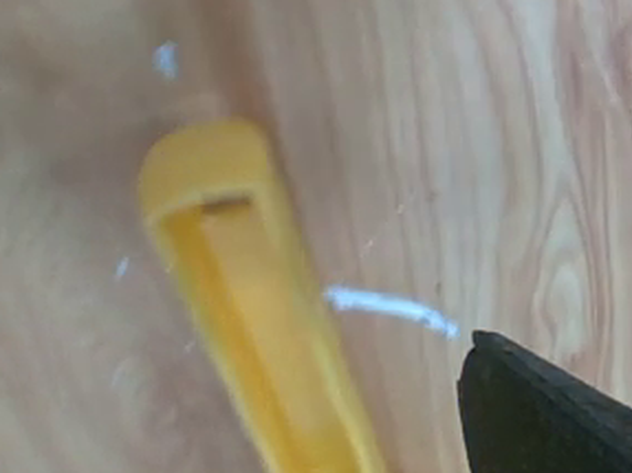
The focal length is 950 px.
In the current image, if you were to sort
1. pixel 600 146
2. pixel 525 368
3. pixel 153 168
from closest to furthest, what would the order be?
pixel 525 368 → pixel 153 168 → pixel 600 146

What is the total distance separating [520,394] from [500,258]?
7.5cm

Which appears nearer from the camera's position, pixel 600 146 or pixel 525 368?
pixel 525 368

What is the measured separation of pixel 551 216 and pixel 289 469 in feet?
0.24

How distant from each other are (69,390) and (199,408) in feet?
0.10

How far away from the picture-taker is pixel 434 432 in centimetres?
22.5

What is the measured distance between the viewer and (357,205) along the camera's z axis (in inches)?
7.47

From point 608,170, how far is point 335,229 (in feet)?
0.17

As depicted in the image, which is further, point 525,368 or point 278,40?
point 278,40

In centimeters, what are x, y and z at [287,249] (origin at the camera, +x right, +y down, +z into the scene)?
(-0.6, 0.2, 17.1)

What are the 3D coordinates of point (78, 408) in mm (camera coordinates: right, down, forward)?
(-55, 39, 213)

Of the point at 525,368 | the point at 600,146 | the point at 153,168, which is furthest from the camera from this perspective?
the point at 600,146

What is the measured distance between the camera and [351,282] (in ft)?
0.66

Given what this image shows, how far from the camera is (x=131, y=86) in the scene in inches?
6.74

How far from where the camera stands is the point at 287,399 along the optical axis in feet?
0.64

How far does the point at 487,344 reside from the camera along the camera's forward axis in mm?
142

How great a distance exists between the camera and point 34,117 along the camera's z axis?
0.567ft

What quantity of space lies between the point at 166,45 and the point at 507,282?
0.283 feet

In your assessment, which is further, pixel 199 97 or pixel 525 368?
pixel 199 97

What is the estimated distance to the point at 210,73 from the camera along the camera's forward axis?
17.1 cm

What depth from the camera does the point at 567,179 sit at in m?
0.19

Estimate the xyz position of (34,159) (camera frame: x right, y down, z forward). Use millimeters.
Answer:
(-54, -15, 178)

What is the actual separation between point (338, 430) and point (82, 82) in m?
0.09
